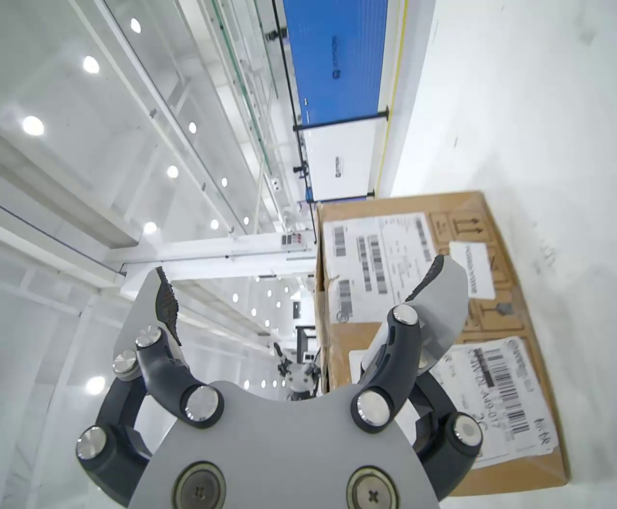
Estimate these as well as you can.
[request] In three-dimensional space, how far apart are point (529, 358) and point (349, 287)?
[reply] Best guess: 146 mm.
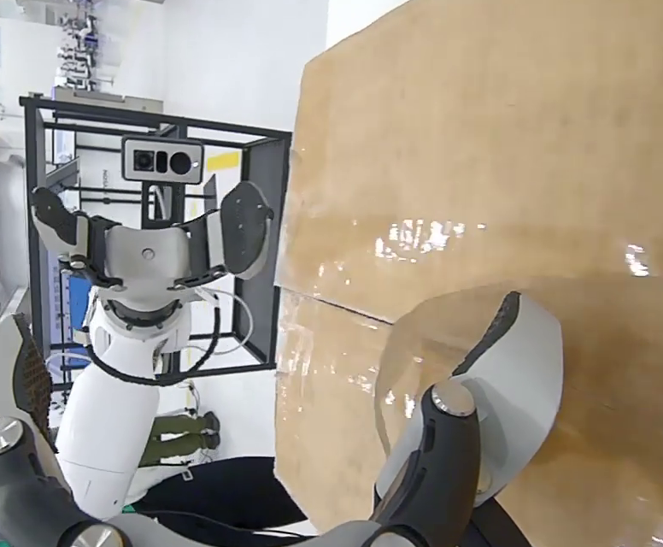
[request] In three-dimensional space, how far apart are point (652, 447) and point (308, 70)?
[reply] Best guess: 197 mm.
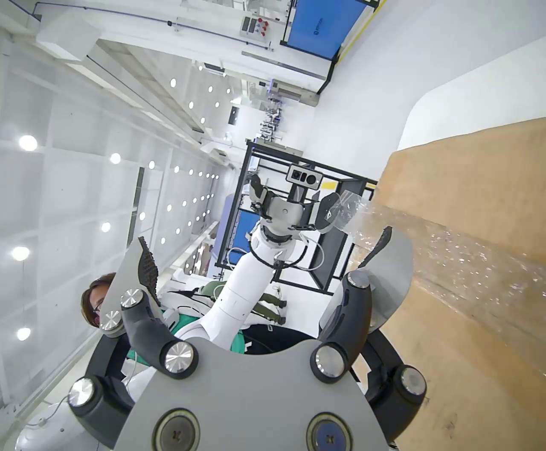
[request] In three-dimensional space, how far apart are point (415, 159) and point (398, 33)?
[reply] Best guess: 2647 mm.
